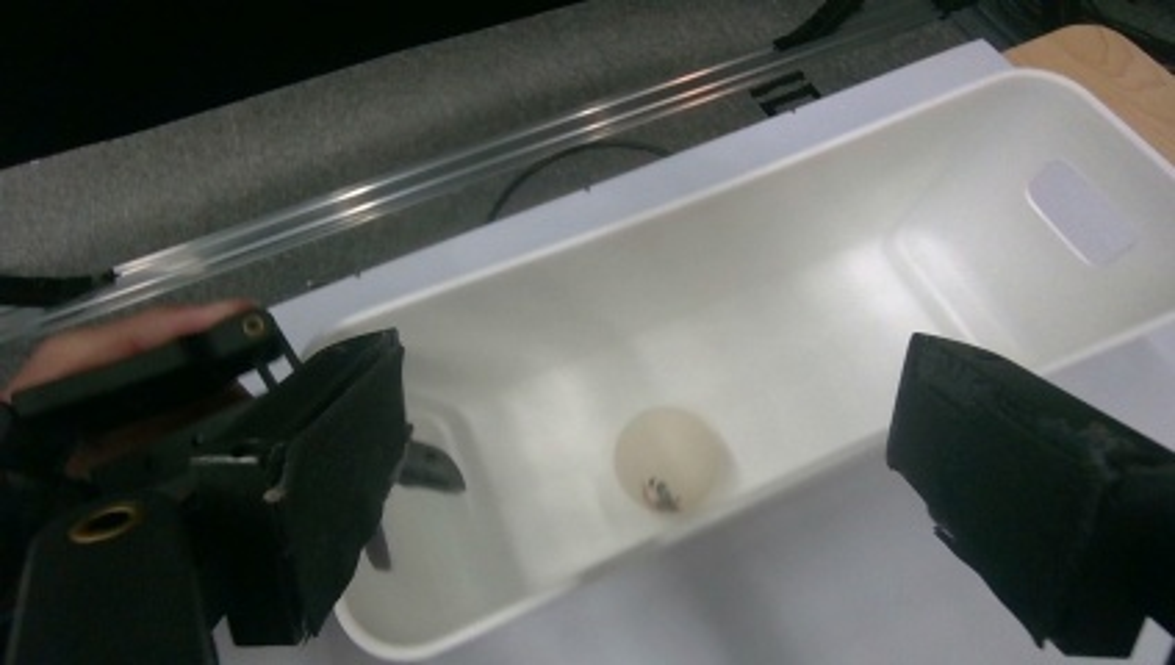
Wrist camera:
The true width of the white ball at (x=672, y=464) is 0.045 meters.
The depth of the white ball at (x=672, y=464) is 0.255 meters.
